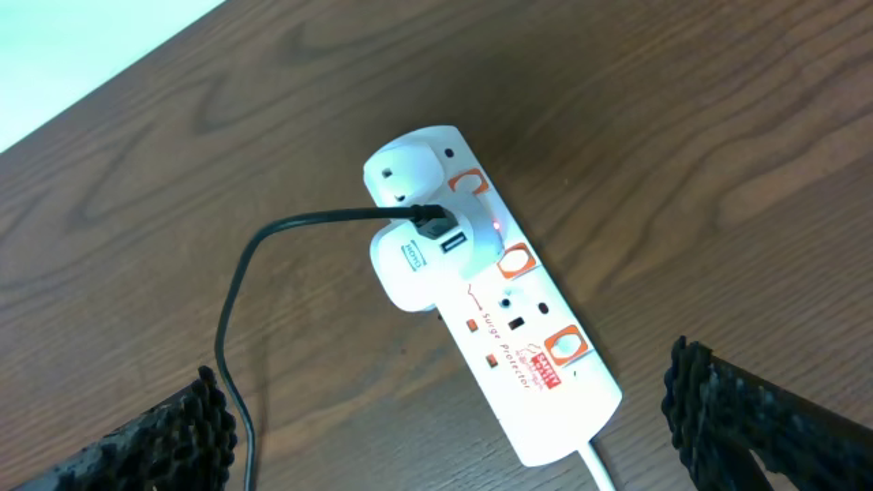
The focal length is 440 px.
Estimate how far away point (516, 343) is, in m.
0.24
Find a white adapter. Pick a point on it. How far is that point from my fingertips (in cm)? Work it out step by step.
Where the fingertips would meet: pixel (431, 405), depth ≈ 9.5 cm
White adapter: pixel (461, 266), depth ≈ 22.5 cm
Forward = object depth - fingertip depth = 22.5 - 9.5 = 13.0 cm
Right of the fingertips ≈ 1.5 cm
Down from the fingertips ≈ -2.3 cm
Total distance = sqrt(forward^2 + right^2 + down^2) = sqrt(13.0^2 + 1.5^2 + (-2.3)^2) = 13.3 cm
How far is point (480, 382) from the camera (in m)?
0.25
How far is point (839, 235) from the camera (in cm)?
24.0
